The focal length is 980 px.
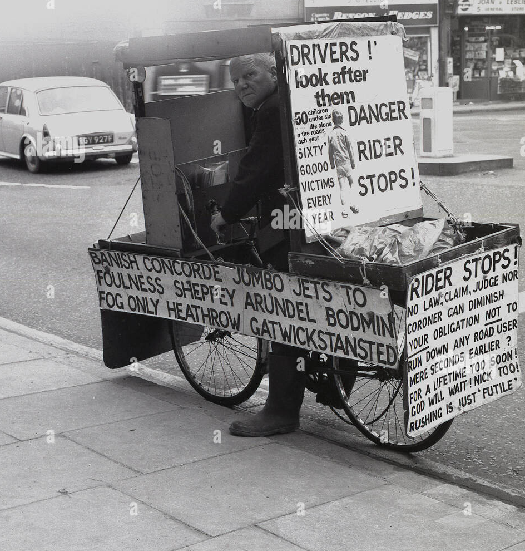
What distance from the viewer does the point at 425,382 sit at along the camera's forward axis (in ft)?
13.7

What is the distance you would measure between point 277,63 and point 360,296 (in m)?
1.12

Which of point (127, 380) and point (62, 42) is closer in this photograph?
point (127, 380)

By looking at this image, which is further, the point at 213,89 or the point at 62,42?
the point at 62,42

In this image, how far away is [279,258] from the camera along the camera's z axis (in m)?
4.78

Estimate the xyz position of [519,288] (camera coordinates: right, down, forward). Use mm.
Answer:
(2019, 99, 7588)

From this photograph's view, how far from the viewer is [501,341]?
4529 millimetres

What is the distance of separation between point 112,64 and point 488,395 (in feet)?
99.4

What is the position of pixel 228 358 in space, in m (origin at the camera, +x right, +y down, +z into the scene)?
(-0.19, 0.47, 5.61)

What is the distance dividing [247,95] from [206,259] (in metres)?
1.04

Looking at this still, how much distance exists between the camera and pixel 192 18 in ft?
110

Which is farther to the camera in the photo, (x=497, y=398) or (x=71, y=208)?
(x=71, y=208)

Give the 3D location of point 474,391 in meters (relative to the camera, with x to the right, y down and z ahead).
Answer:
(0.97, 0.53, 4.44)

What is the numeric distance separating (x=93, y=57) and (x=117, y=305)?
1152 inches

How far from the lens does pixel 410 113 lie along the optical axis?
4.74m

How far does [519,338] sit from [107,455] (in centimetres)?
311

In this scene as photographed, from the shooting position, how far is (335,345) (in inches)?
171

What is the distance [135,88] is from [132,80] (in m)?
0.19

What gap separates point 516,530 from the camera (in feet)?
11.9

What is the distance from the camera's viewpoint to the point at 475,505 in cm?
387

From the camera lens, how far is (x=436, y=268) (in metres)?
4.13

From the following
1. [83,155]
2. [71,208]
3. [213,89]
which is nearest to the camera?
[213,89]

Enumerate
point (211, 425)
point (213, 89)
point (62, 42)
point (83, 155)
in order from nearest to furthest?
1. point (211, 425)
2. point (213, 89)
3. point (83, 155)
4. point (62, 42)
